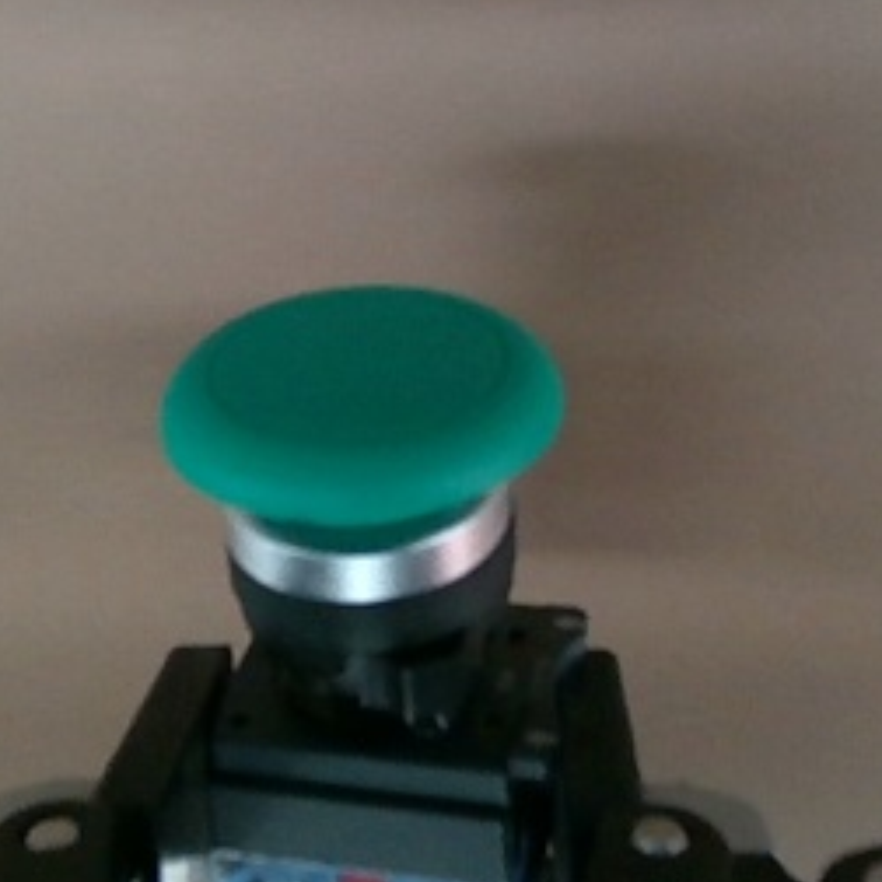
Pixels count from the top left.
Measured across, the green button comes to 3.8cm.
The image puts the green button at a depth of 12.8cm.
